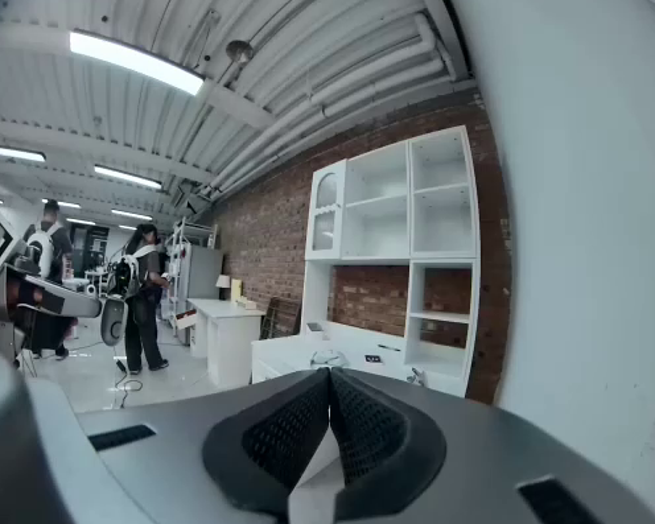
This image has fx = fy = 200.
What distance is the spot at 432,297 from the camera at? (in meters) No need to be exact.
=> 1.1
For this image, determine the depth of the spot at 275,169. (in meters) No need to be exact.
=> 2.5
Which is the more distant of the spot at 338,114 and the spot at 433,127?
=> spot at 338,114
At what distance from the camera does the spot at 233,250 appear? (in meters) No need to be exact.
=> 2.9
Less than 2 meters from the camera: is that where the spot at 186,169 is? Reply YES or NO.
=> NO
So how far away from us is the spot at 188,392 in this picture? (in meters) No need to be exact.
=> 1.4
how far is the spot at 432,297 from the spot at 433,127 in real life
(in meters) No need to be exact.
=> 1.2
